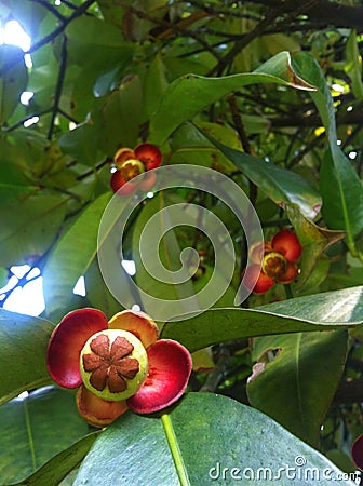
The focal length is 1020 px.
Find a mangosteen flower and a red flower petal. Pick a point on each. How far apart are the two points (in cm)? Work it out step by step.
Mangosteen flower: at (117, 364), depth ≈ 36.6 cm
Red flower petal: at (71, 345), depth ≈ 37.7 cm
Offset across the image ≈ 1.8 cm
Depth offset = 37.7 − 36.6 = 1.1 cm
Straight-line distance = √(offset across the image² + depth offset²) = √(1.8² + 1.1²) = 2.1 cm
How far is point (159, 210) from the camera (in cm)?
52.7
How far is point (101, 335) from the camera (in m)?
0.374
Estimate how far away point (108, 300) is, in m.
0.479
